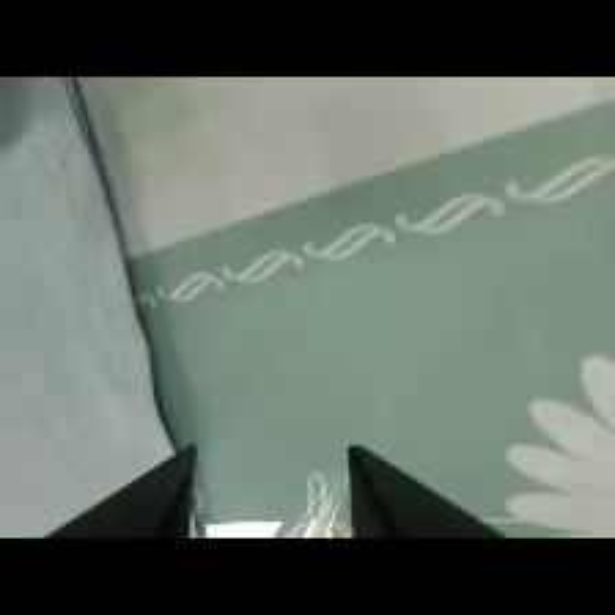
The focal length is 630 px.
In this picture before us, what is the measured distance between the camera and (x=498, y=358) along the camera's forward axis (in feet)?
0.72

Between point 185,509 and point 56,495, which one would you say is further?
point 56,495

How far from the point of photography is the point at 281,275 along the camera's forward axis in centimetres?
24.8

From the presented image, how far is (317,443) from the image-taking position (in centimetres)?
26.8

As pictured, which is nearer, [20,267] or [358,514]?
[358,514]

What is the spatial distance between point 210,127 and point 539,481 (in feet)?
0.59

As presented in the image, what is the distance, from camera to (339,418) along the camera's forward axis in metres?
0.26

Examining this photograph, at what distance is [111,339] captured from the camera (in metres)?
0.30

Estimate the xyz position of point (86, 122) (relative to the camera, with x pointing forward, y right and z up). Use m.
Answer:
(0.261, -0.075, 0.091)

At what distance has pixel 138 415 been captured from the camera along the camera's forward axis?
0.31 meters

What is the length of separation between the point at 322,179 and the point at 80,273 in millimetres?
128

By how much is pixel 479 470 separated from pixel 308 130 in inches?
5.53

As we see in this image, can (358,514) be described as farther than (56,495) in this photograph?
No

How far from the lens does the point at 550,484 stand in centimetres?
22.7

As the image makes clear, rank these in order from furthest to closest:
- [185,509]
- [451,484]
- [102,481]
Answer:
[102,481] > [451,484] > [185,509]

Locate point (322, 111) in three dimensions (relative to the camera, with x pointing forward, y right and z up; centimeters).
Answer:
(21.7, 1.9, 8.0)

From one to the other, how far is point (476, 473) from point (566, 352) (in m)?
0.06

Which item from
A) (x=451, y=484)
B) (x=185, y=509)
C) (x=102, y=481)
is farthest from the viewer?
(x=102, y=481)

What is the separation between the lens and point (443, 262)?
0.715ft

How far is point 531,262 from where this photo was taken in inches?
8.09

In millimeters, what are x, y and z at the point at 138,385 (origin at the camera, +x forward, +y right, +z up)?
(302, -62, -21)

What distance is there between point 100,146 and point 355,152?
0.362 ft

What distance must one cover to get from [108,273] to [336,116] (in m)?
0.13
